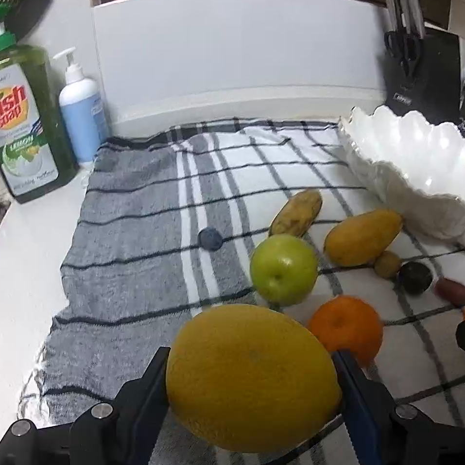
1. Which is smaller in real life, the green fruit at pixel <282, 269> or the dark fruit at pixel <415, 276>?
dark fruit
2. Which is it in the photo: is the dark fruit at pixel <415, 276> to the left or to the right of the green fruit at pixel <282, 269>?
right
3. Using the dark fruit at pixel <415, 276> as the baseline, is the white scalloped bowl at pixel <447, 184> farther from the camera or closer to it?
farther
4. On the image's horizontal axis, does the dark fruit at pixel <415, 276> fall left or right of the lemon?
right
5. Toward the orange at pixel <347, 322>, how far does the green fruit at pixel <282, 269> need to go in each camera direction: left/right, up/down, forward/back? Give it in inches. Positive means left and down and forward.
-1.4, +1.2, -1.1
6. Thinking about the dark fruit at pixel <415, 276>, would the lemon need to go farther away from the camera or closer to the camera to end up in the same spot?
farther
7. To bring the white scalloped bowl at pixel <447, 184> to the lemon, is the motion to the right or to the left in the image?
left
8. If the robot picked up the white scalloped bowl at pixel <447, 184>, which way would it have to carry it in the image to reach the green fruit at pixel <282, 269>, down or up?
down
